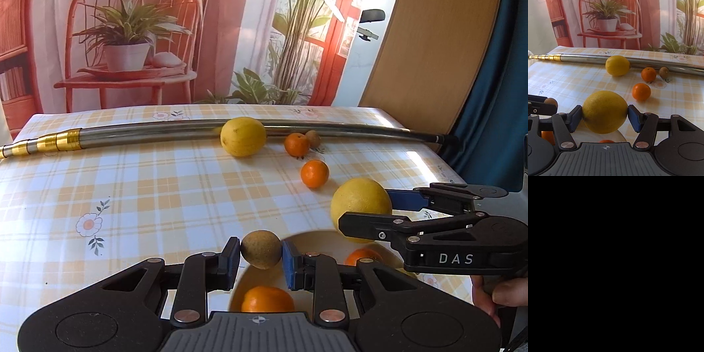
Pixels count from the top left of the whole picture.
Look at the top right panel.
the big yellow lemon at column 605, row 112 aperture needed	47mm
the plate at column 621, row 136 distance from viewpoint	173mm
